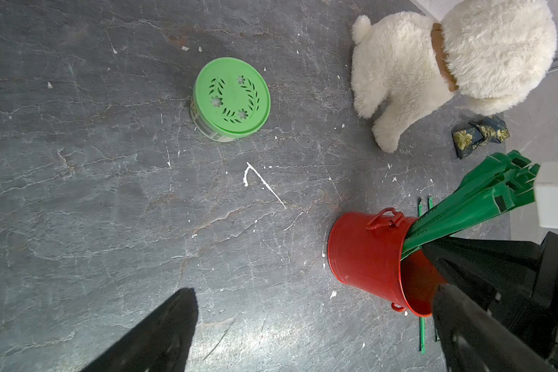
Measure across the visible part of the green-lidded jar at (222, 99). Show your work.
Real span: about 6.9 cm
Edges: (192, 94), (270, 107)
Span in pixels = sqrt((270 - 192)^2 + (107 - 94)^2) = 79 px
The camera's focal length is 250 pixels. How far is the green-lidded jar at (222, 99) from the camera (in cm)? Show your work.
Distance from the camera = focal length * real span / span in pixels = 250 * 6.9 / 79 = 21.8 cm
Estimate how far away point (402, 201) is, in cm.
42.4
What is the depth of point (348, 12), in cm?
39.2
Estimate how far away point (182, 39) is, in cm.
24.9
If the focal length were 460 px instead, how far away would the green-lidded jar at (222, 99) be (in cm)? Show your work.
Distance from the camera = focal length * real span / span in pixels = 460 * 6.9 / 79 = 40.2 cm
